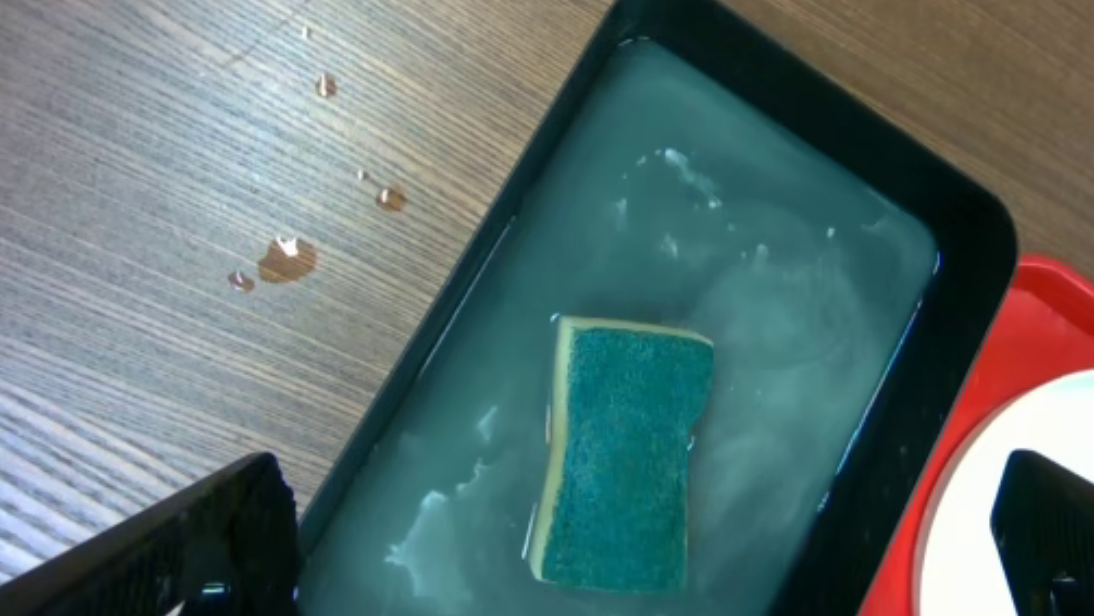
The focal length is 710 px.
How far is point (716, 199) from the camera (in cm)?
29.1
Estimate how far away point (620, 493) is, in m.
0.246
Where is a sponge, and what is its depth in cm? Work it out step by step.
Location: (631, 379)
Endpoints: (551, 448), (685, 466)
Span in pixels = √((685 - 551)² + (466 - 448)²) = 135 px
Actual span ≈ 4.8 cm
Distance = focal length · actual span / span in pixels = 710 · 4.8 / 135 = 25.2 cm
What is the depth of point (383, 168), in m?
0.264
